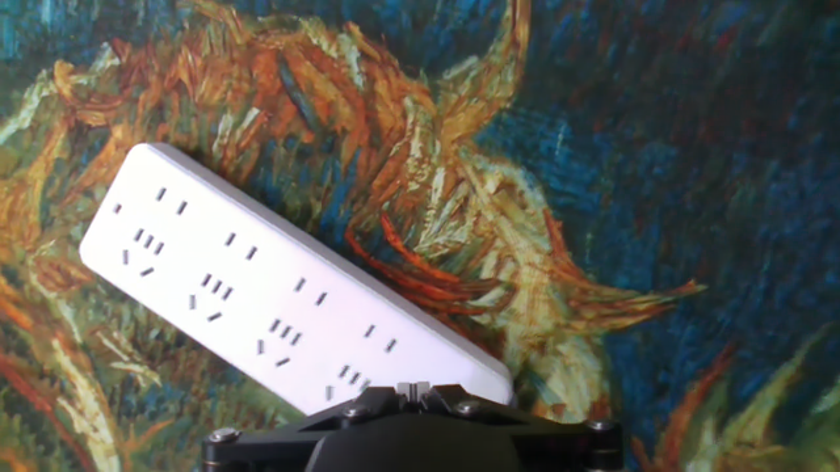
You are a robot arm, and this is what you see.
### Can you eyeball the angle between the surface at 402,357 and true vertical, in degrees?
88 degrees

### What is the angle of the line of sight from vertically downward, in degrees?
11 degrees

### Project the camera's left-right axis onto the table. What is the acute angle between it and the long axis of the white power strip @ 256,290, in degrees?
32 degrees

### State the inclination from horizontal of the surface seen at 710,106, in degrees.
0 degrees

